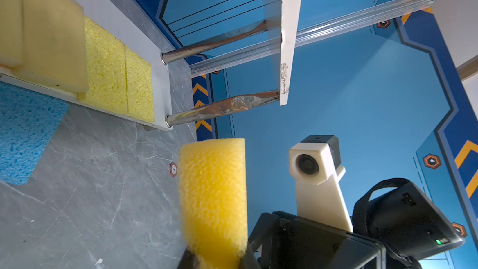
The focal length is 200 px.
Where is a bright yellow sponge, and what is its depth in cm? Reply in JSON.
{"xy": [138, 67], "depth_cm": 38.3}
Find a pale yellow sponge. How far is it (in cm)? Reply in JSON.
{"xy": [53, 61], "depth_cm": 22.4}
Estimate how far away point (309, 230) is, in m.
0.182
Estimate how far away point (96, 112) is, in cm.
36.8
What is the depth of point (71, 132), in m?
0.317
